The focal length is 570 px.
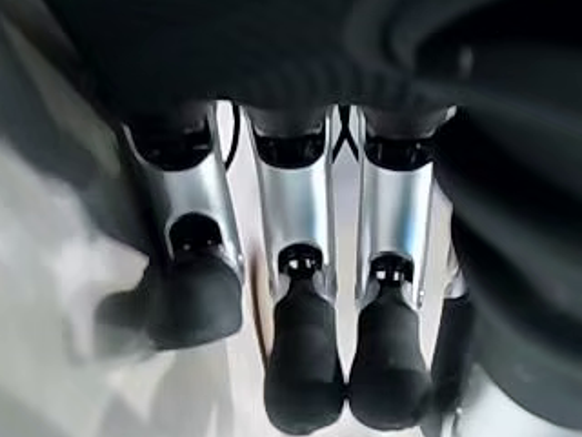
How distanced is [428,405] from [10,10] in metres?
0.106

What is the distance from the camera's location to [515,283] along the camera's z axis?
0.228ft

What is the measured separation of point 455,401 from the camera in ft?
0.349

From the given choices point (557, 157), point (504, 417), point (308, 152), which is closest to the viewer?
point (557, 157)

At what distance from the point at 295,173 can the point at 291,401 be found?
0.049 meters

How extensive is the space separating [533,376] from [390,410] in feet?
0.147

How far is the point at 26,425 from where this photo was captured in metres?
0.097

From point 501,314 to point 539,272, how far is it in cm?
1.1

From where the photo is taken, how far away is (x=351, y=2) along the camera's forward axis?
0.204 ft

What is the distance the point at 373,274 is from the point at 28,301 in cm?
7.3

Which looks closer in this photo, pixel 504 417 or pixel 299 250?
pixel 504 417

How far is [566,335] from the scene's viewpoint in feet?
0.219

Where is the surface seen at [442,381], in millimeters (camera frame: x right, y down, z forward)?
(31, 33, 112)

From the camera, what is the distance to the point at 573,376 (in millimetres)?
70

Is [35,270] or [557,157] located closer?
[557,157]

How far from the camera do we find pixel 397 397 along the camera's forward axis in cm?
11.4

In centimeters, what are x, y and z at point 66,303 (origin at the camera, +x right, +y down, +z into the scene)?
(-4.2, 1.6, 11.2)

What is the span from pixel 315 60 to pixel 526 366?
0.161ft

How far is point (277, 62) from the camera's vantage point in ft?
0.235

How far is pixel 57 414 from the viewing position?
0.345 ft

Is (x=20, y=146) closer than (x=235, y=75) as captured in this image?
No

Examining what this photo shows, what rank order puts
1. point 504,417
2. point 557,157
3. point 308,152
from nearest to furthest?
point 557,157
point 504,417
point 308,152

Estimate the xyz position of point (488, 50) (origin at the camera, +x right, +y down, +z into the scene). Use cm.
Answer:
(1.9, -1.6, 5.6)
